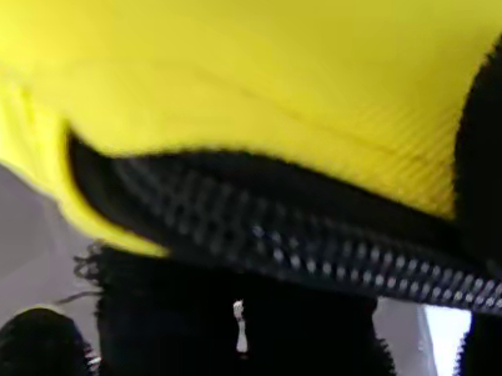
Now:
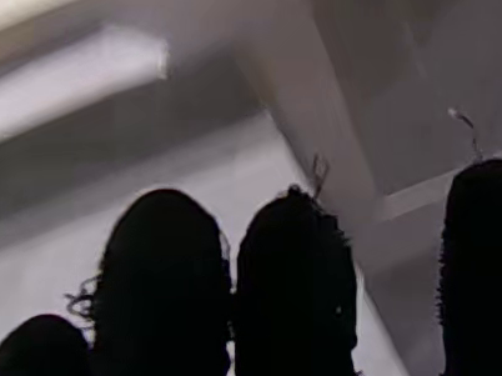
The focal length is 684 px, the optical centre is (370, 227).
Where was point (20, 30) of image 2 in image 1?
out of view
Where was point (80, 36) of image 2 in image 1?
out of view
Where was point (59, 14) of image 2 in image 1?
out of view
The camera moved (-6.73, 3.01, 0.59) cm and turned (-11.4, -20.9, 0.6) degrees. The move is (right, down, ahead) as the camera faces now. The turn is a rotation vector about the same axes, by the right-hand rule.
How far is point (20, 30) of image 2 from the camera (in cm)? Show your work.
Match in image 1: out of view, so can't triangulate
Estimated depth ≈ 46.1 cm
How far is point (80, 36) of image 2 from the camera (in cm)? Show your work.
Match in image 1: out of view, so can't triangulate
Estimated depth ≈ 47.4 cm
